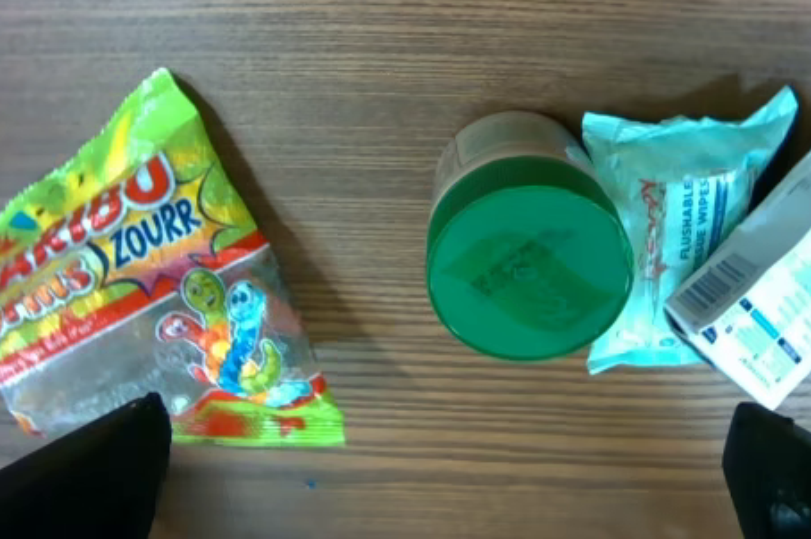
Q: left or right of the gripper, the crinkled teal wipes packet seen at (679, 166)?
[A] left [B] right
A: [B]
Q: closer to the fingers: the green lid seen at (529, 245) or the candy bag seen at (124, 298)
[A] the green lid [B] the candy bag
A: [A]
Q: From the tips of the fingers, how far forward along the approach axis is the crinkled teal wipes packet seen at (679, 166)?
[A] 69 mm [B] 270 mm [C] 137 mm [D] 35 mm
A: [C]
